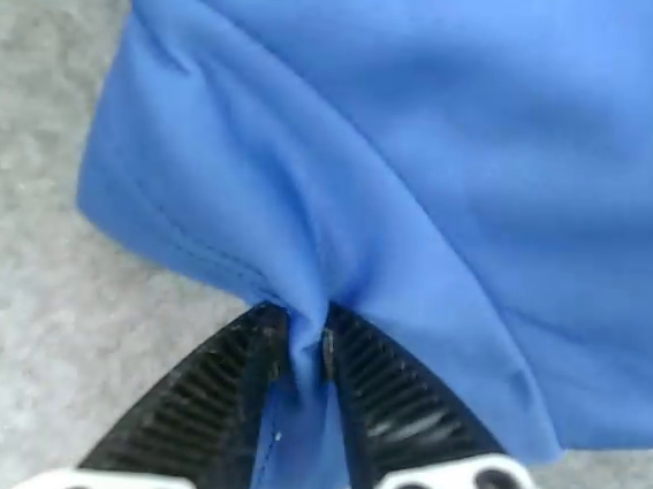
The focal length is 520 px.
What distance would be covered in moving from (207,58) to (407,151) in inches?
1.60

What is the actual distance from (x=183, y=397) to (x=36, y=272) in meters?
0.05

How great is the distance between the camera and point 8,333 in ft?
0.42

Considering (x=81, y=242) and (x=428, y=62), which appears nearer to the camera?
(x=428, y=62)

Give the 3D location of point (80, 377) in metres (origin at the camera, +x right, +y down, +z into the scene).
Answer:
(-0.063, 0.034, 0.135)

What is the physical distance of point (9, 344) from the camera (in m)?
0.13

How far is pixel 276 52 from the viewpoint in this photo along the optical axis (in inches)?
3.67

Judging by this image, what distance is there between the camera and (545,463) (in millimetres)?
137

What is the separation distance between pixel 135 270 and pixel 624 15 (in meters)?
0.11

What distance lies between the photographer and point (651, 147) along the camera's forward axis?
0.10 meters

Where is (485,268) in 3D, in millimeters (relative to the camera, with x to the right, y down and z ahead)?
(35, 5, 114)

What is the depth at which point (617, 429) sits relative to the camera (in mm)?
130

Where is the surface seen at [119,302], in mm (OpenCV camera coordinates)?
(-49, 14, 124)

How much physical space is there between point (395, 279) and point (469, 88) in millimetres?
42

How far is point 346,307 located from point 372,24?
60mm

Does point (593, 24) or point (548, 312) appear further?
point (548, 312)

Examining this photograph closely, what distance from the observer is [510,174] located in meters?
0.10

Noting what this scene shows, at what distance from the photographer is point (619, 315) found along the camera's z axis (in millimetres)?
117

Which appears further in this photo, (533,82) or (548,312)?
(548,312)

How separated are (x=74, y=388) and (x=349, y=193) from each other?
90mm

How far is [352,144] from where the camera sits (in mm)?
101
